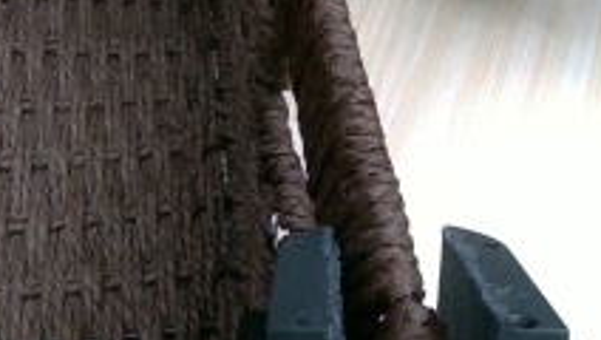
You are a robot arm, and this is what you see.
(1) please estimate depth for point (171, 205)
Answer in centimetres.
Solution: About 22.3 centimetres.
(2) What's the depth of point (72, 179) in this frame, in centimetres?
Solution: About 22.5 centimetres.
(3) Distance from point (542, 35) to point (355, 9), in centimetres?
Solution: About 9.8 centimetres.
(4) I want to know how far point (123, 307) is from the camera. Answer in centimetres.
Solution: About 20.3 centimetres.
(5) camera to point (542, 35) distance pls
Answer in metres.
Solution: About 0.318 metres.
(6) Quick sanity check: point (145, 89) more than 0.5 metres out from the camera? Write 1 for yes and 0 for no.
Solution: 0
